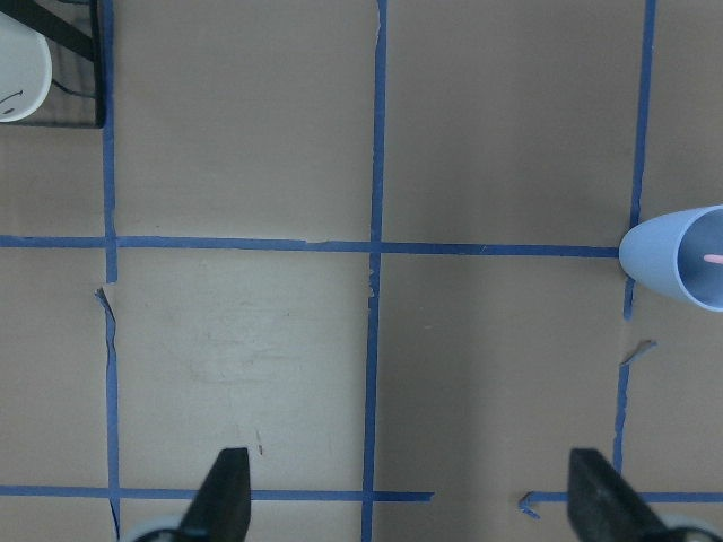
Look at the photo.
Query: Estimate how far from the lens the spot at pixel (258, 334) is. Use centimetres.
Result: Around 48.1 centimetres.
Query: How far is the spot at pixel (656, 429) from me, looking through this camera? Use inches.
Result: Around 19.7 inches.
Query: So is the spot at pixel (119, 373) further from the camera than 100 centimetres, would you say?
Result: No.
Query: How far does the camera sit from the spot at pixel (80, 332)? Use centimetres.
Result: Around 47.6 centimetres.
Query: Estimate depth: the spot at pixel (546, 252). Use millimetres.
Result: Around 482 millimetres.
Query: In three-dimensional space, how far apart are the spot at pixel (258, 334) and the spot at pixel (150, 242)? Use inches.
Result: Around 5.0 inches.
